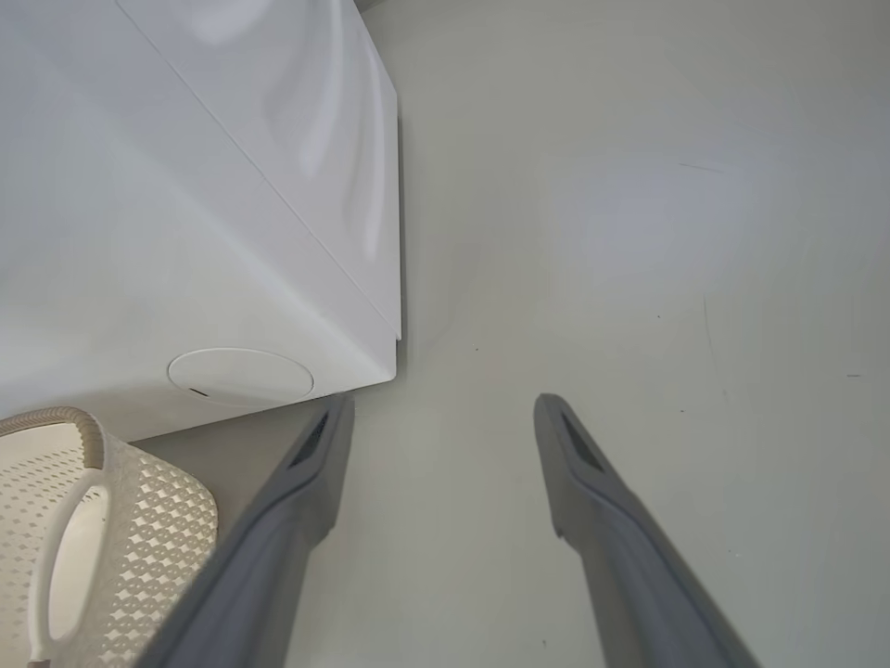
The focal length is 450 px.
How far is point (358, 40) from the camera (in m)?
0.472
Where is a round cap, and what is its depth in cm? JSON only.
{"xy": [241, 377], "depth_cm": 35.3}
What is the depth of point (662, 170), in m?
0.385
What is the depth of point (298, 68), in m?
0.323
